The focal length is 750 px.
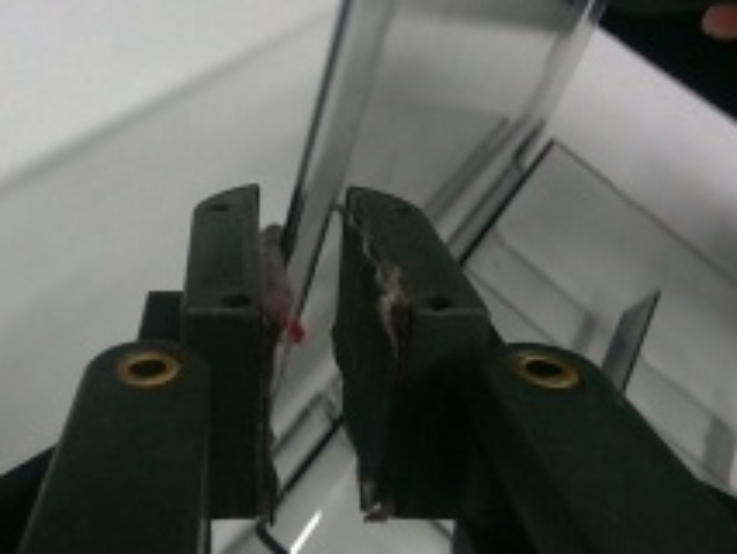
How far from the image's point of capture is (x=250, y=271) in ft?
0.284

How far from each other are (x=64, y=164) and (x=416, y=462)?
0.558 feet

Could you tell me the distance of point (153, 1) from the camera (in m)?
0.282

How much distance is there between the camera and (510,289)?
27.8 cm

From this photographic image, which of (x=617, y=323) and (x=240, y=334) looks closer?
(x=240, y=334)

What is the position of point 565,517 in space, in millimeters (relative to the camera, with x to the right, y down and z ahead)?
(14, 18, 60)

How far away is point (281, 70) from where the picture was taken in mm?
295

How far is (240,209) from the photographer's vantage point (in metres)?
0.107

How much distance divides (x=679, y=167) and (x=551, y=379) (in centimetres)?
36.2

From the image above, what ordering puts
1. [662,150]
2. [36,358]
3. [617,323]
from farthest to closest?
[662,150] → [617,323] → [36,358]

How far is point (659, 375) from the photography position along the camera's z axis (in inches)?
11.35

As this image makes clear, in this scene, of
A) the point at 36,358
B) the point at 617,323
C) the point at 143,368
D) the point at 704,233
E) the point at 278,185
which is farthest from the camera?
the point at 704,233

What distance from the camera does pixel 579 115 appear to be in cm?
38.9

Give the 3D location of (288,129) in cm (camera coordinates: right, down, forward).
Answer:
(-3.0, -5.4, 27.5)

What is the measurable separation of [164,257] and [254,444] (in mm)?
143

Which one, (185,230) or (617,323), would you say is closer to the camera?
(185,230)

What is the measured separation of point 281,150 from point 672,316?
150 mm

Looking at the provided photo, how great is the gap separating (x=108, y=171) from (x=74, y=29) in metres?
0.068

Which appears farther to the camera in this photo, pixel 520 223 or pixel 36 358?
pixel 520 223

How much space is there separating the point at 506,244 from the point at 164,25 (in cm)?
15.4

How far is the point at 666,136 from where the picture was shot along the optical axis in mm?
420

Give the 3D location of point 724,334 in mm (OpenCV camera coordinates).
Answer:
(121, 19, 288)

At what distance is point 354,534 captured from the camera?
0.191m
